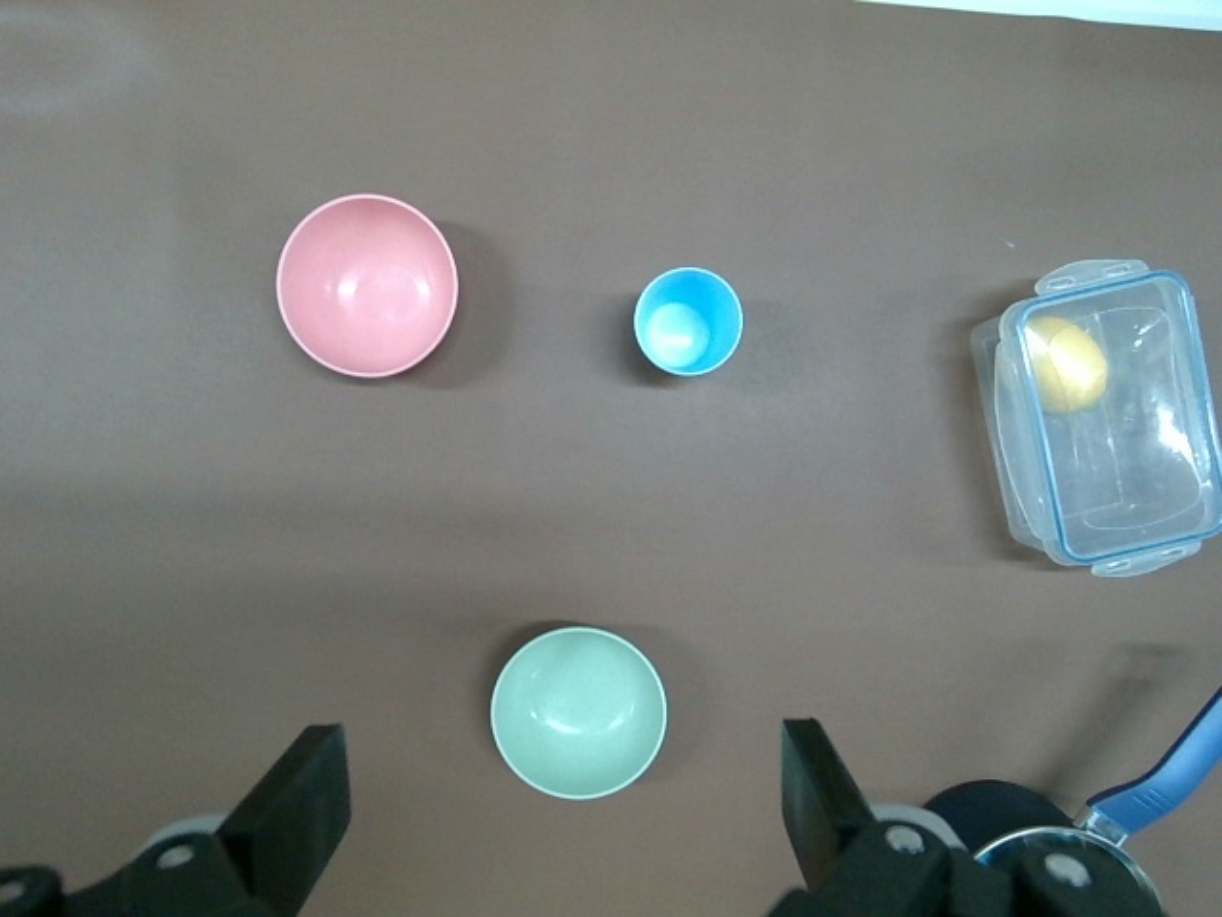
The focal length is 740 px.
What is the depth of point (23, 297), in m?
0.596
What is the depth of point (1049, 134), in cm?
59.8
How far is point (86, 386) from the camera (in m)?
0.600
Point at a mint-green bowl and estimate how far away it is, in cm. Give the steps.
Position in the image: (579, 698)
Endpoints: (491, 713), (665, 713)
Span in the image = 665 - 491 = 174 px
Actual span: about 13.9 cm
Depth = focal length * actual span / span in the image = 740 * 13.9 / 174 = 59.1 cm
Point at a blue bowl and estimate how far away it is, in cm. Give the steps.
Position in the image: (690, 314)
Endpoints: (634, 321), (741, 321)
Span in the image = 741 - 634 = 107 px
Actual span: about 8.2 cm
Depth = focal length * actual span / span in the image = 740 * 8.2 / 107 = 56.7 cm
